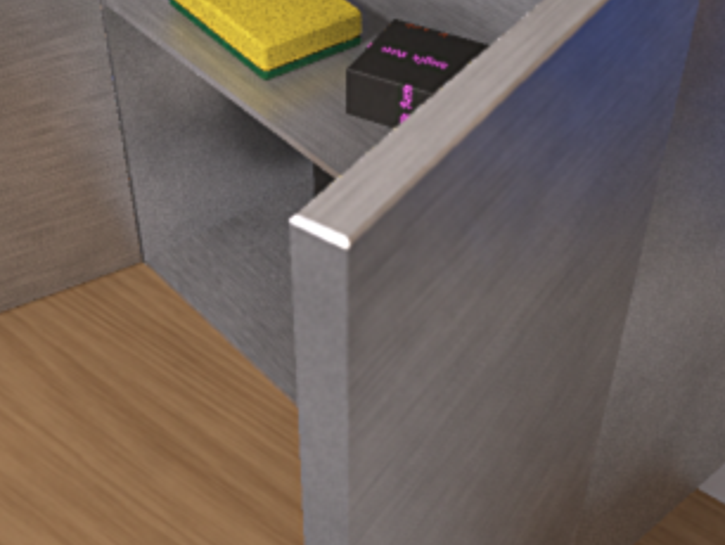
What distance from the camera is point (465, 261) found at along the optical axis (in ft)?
0.917

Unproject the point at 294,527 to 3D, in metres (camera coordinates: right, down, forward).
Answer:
(-0.041, 0.158, 0.716)

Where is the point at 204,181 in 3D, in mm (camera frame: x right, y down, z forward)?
(-120, -70, 882)

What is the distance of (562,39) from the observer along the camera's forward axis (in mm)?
277

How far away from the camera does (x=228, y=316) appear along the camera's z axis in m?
0.843

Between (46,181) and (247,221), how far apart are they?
17.6cm

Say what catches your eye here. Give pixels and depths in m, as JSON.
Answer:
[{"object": "sponge", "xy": [264, 10], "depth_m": 0.677}]

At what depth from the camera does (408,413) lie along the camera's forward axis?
0.947 feet

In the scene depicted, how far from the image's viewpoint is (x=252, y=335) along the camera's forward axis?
2.721 ft

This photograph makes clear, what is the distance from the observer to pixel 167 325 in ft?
2.766

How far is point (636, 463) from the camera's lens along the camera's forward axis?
62.2 centimetres

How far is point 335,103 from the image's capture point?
650 millimetres
